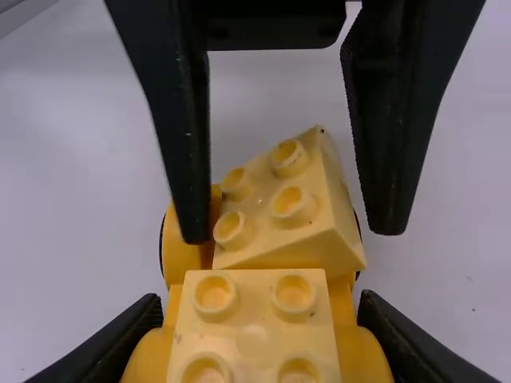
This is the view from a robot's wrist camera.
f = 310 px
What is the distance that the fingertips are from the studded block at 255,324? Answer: Distance is 3.3 cm.
